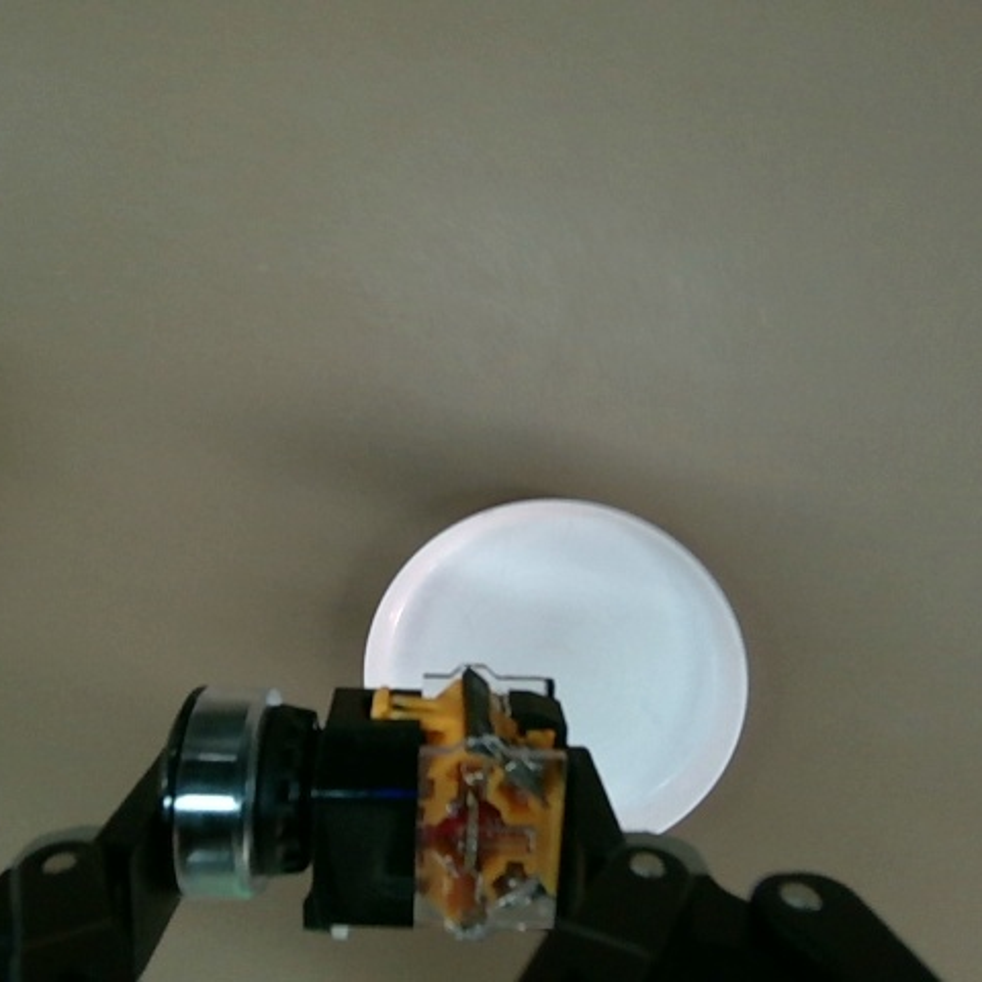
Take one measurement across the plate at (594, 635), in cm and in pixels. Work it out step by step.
Real size ≈ 17.7 cm
Opposite edges: (416, 553), (740, 733)
Size in the image = sqrt((740 - 416)^2 + (733 - 553)^2) = 371 px
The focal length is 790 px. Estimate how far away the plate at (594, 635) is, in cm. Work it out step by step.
Distance from the camera = focal length * real size / size in the image = 790 * 17.7 / 371 = 37.7 cm
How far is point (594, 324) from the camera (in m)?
0.371
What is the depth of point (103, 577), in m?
0.427
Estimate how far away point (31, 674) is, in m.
0.443
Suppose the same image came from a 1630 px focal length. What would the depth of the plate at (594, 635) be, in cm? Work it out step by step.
Distance from the camera = focal length * real size / size in the image = 1630 * 17.7 / 371 = 77.8 cm
